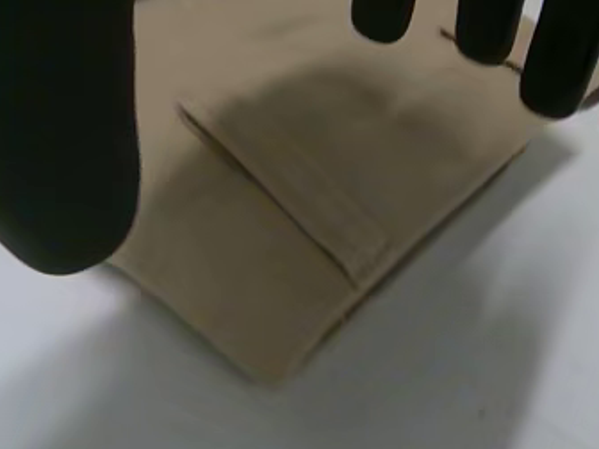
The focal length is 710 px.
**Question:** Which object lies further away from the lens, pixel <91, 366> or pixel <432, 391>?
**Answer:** pixel <432, 391>

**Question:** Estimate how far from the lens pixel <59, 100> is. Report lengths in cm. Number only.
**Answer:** 7.3

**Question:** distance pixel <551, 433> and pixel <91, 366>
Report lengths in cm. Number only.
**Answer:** 11.0

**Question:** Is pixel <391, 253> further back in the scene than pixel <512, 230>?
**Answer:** No.

